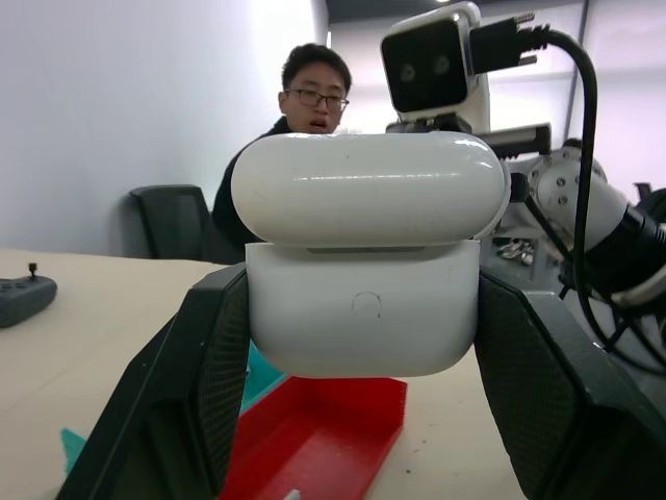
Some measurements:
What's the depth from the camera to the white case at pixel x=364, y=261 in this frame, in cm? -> Around 8.6 cm.
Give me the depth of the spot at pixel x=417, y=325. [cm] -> The depth is 8.5 cm.
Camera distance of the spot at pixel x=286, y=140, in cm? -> Roughly 8.3 cm from the viewpoint.
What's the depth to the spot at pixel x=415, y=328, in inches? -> The spot at pixel x=415, y=328 sits about 3.4 in away.
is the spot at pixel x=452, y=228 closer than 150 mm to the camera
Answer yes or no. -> yes
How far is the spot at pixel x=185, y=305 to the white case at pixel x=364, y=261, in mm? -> My estimate is 37 mm.
